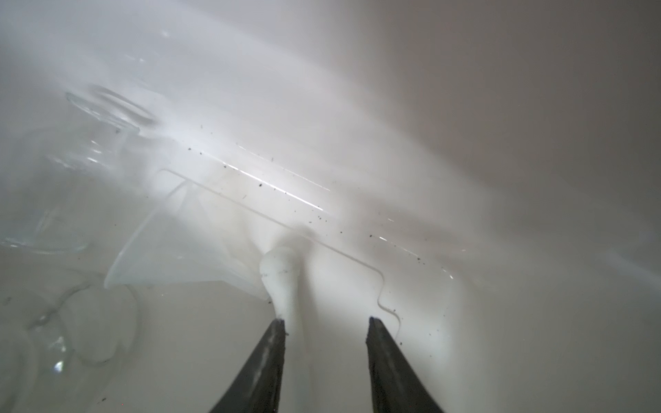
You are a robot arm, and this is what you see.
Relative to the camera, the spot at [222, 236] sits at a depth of 6.3 inches.
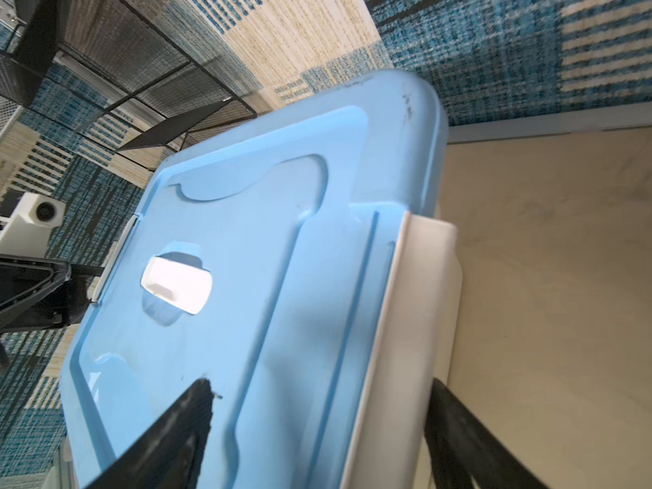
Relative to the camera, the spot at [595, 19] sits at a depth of 8.1 inches.
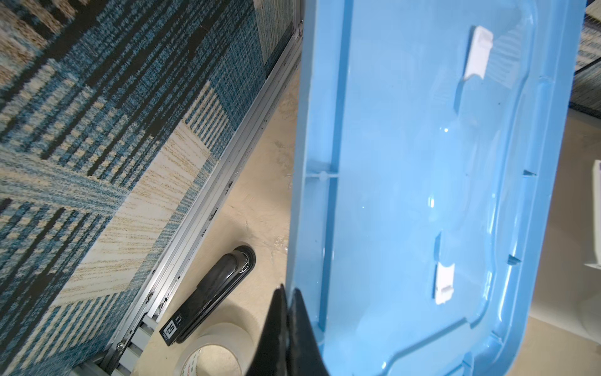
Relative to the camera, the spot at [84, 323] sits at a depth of 11.6 inches.
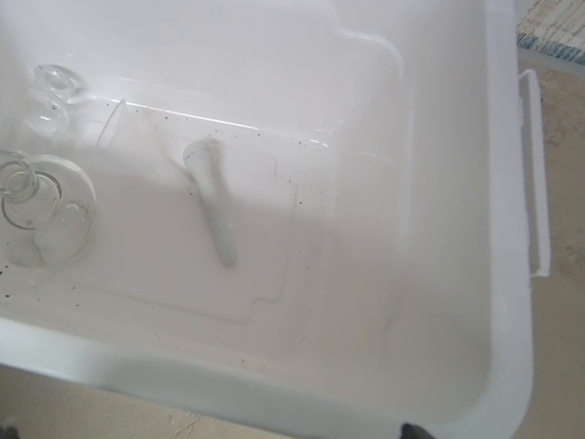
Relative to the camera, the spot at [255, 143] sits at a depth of 13.5 inches.
